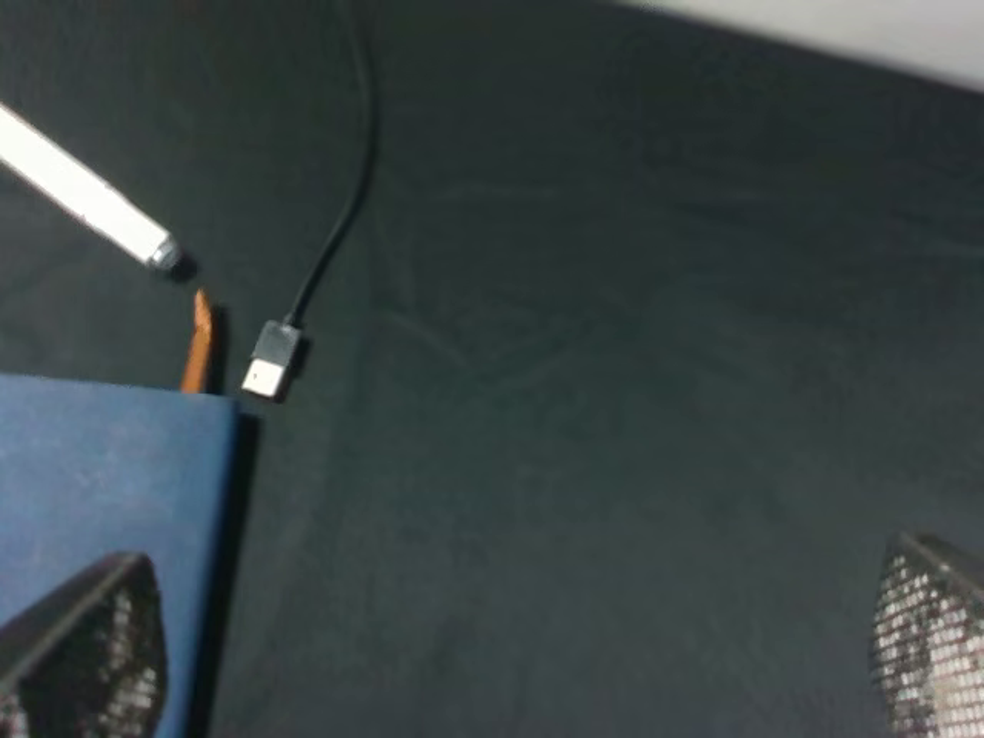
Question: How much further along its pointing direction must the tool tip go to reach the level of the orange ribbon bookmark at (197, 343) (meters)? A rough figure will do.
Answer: Estimated 0.23 meters.

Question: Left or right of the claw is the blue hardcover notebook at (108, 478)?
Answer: I'd say left.

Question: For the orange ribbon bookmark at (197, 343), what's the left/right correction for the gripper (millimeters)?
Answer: Approximately 113 millimeters left.

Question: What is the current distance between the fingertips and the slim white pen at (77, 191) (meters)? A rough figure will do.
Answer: approx 0.31 meters

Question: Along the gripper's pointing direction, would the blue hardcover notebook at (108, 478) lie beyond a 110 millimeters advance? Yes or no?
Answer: Yes

